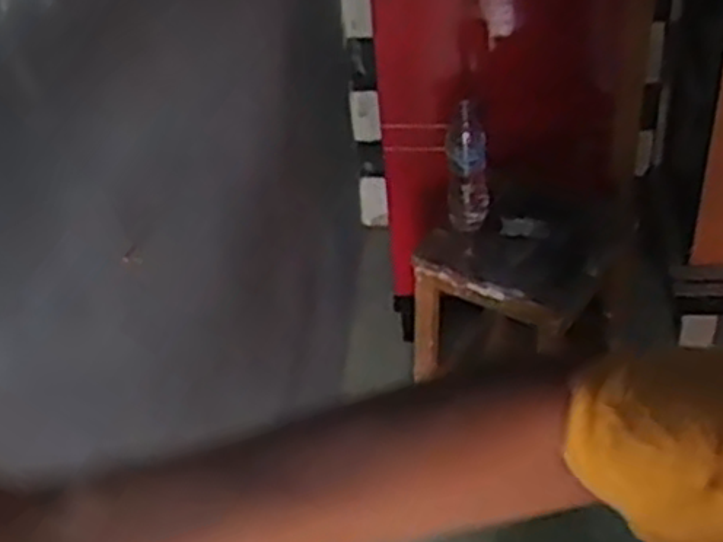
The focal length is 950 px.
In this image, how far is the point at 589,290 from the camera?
1464 mm

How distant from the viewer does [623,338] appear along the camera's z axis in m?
1.82

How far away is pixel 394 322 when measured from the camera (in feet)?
7.38

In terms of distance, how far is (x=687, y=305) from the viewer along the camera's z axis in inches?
74.12

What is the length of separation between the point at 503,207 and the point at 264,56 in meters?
0.51

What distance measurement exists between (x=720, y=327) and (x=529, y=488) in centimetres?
164.9

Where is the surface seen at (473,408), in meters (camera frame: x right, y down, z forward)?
(0.048, 0.059, 0.410)

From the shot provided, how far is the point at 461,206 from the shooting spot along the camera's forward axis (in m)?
1.60

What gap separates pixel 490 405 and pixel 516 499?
4.6cm

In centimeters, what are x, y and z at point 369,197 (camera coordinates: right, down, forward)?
(2.0, -18.6, 240.0)

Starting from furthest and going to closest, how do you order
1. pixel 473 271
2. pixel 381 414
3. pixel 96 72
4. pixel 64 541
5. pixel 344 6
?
pixel 344 6
pixel 473 271
pixel 96 72
pixel 381 414
pixel 64 541

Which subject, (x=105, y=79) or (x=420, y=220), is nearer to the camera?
(x=105, y=79)

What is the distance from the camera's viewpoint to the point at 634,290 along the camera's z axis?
1801 mm

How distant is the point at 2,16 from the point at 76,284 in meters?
0.19

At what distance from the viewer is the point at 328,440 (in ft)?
1.30

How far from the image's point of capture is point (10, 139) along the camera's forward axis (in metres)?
0.64

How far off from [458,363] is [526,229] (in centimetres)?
37.9

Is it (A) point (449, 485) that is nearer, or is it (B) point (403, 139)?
(A) point (449, 485)

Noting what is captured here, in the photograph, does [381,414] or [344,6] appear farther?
[344,6]

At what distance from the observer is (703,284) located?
1.90m

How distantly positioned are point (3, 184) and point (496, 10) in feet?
4.39

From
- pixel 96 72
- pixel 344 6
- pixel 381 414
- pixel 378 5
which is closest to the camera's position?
pixel 381 414

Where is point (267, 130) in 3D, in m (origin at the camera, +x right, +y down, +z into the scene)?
(-0.157, -0.235, 1.595)
